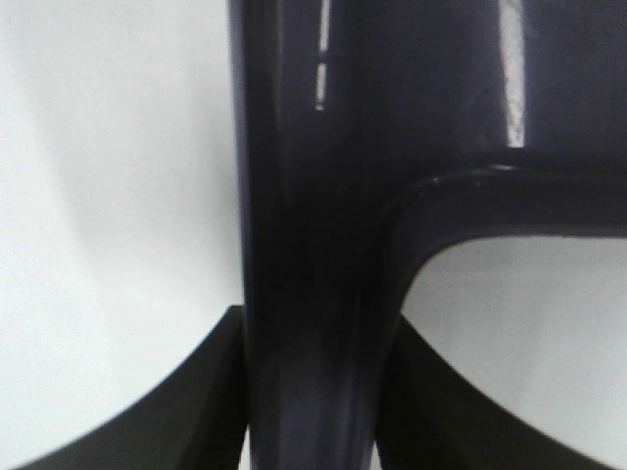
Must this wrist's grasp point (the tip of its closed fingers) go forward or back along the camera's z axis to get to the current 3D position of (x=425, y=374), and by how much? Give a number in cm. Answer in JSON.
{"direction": "back", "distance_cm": 3.5}

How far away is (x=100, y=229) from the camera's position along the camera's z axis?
12.5cm

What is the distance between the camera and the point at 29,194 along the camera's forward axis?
4.79 inches

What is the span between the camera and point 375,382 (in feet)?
0.36

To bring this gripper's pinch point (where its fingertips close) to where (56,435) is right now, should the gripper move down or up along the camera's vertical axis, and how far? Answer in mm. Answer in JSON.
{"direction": "down", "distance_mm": 46}

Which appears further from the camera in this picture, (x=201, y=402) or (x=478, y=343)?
(x=478, y=343)

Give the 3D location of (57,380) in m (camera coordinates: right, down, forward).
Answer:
(-0.081, 0.053, 0.156)

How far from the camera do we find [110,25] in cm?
9.8

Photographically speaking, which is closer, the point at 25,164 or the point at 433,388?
the point at 433,388

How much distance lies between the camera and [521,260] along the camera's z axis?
11.7 centimetres

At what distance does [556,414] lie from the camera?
0.452 ft

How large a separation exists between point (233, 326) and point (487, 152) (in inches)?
2.52

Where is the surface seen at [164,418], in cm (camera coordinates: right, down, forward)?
(-2.1, 3.0, 7.1)

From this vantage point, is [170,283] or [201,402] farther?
[170,283]

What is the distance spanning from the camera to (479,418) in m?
0.07

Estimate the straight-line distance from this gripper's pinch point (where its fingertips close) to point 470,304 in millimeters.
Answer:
42

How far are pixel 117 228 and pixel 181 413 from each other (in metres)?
0.07

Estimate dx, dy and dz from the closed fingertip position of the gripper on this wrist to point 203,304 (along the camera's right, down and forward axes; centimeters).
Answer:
(-3.0, -0.7, 1.4)

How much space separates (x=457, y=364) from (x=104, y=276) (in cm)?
9.9

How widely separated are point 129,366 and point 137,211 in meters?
0.06

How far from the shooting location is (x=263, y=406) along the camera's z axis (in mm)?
111

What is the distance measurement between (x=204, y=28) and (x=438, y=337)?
9.5cm

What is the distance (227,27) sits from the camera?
0.10 metres

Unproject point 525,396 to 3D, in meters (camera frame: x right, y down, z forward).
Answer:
(0.060, 0.051, 0.136)
